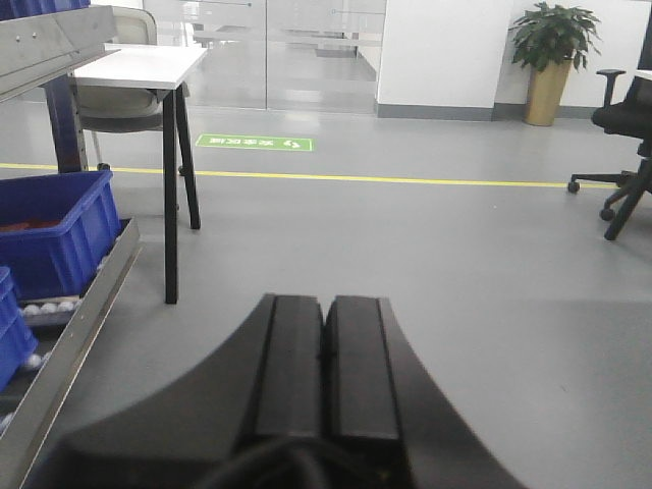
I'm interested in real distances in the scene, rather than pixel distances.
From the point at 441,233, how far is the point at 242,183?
108.2 centimetres

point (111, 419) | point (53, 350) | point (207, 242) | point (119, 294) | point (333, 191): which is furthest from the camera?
point (333, 191)

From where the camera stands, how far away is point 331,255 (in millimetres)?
2038

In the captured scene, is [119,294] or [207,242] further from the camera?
[207,242]

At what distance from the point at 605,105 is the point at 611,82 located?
13.7cm

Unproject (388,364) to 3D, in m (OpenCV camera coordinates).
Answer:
(0.014, 0.026, 0.093)

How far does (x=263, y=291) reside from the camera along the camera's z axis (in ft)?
5.850

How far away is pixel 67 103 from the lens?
1.313m

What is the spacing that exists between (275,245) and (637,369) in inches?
51.81

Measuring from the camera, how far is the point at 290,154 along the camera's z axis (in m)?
3.203

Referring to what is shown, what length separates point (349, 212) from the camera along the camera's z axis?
2.428m

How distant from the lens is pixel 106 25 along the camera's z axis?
1245mm

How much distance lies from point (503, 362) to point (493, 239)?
83.6 centimetres

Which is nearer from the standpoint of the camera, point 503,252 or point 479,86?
point 503,252

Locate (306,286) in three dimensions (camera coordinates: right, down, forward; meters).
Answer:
(-0.028, 0.237, 1.823)

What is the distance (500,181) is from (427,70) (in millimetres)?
1470

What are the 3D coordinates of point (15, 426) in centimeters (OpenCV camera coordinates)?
(-56.4, 38.8, 95.7)

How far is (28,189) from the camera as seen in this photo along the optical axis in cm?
129.6

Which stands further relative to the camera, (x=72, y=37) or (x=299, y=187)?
(x=299, y=187)

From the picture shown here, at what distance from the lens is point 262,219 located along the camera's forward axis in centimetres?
230.9

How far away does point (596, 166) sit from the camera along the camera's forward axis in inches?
126.67

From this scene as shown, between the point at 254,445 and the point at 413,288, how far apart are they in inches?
71.92

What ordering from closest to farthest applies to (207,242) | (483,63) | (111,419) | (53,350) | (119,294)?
(111,419), (53,350), (119,294), (207,242), (483,63)
